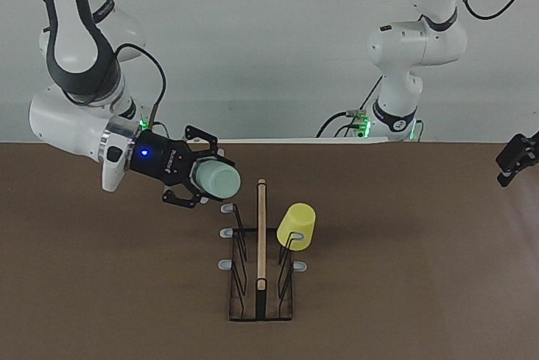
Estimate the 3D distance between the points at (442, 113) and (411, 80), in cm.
89.1
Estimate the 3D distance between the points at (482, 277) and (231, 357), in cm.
58.5
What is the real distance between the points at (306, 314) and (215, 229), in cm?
29.9
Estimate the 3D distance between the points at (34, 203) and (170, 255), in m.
0.381
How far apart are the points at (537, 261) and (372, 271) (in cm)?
38.8
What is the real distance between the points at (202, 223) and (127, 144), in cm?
36.9
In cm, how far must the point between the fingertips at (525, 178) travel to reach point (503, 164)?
8.8
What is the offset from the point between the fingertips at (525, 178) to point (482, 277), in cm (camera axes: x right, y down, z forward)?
5.2, 19.4, 25.0
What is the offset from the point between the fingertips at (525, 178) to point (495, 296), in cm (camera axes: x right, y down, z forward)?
6.7, 23.1, 22.5
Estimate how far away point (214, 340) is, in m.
0.918
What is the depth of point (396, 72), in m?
1.166
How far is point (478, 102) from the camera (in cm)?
195.0
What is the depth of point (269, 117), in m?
1.966
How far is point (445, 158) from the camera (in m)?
1.221
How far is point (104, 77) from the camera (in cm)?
68.1
